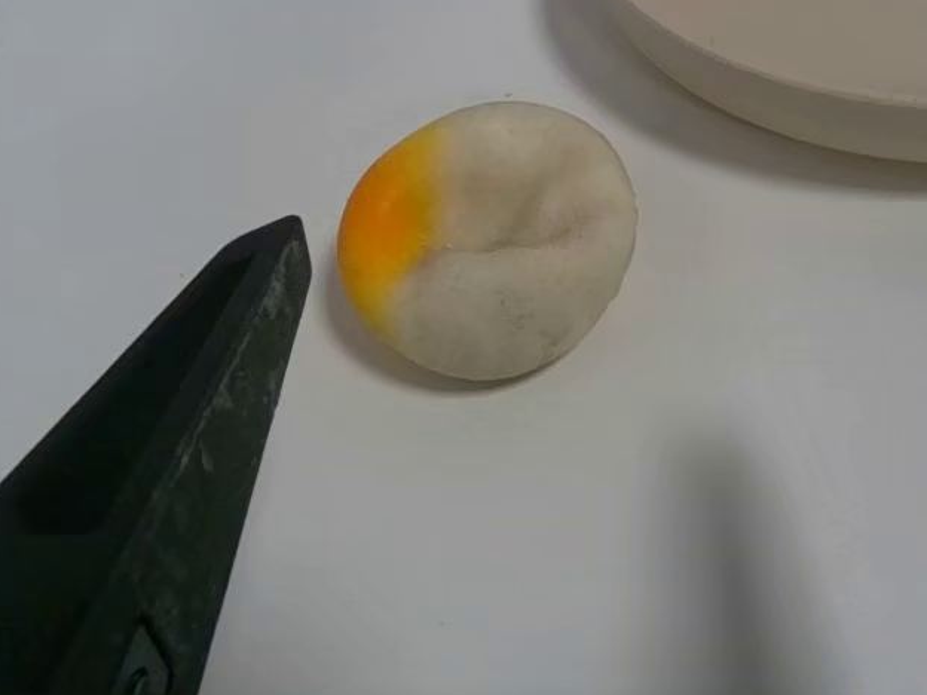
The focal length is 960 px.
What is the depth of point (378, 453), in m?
0.211
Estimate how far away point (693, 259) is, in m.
0.238
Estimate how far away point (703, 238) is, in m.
0.242
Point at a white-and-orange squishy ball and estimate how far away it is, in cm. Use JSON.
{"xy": [489, 238], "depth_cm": 21.7}
